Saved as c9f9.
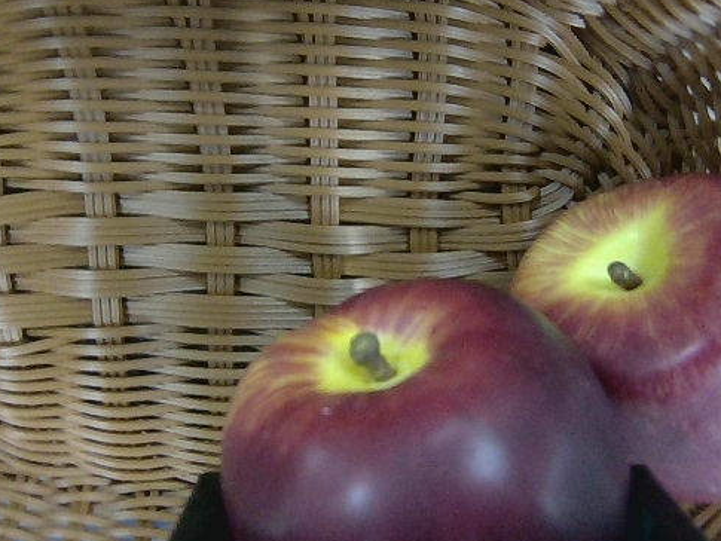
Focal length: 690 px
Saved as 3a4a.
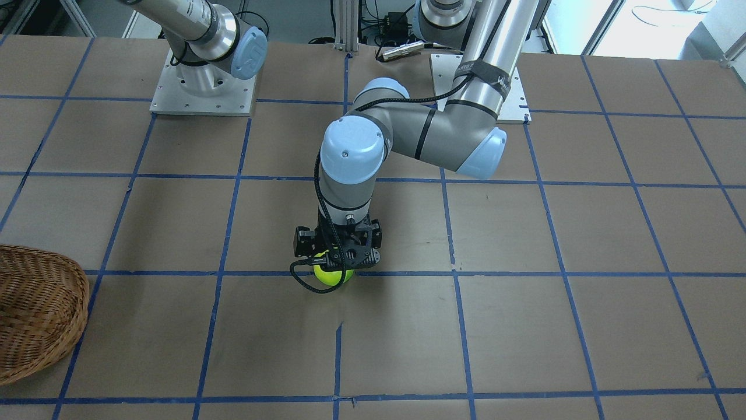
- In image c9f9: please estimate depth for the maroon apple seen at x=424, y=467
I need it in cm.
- The camera is separated from the maroon apple seen at x=424, y=467 by 11.3 centimeters.
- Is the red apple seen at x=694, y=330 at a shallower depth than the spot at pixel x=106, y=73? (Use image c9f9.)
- Yes.
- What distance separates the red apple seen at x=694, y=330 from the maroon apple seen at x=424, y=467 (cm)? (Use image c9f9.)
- In the real scene, the red apple seen at x=694, y=330 and the maroon apple seen at x=424, y=467 are separated by 7.8 centimeters, point to point.
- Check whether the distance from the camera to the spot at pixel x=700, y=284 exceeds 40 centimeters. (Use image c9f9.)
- No.
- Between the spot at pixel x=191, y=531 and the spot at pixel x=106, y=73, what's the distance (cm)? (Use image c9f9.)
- Going straight from the spot at pixel x=191, y=531 to the spot at pixel x=106, y=73 covers 12.6 centimeters.
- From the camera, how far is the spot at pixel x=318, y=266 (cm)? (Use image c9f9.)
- As far as I can tell, the spot at pixel x=318, y=266 is 20.7 centimeters from the camera.
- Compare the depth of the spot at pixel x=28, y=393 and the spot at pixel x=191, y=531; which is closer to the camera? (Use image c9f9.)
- Looking at the spot at pixel x=28, y=393 and the spot at pixel x=191, y=531, what sits nearer the lens is the spot at pixel x=191, y=531.
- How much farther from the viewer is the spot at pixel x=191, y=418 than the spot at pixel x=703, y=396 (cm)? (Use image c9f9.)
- The range offset of the spot at pixel x=191, y=418 beyond the spot at pixel x=703, y=396 is 6.9 centimeters.
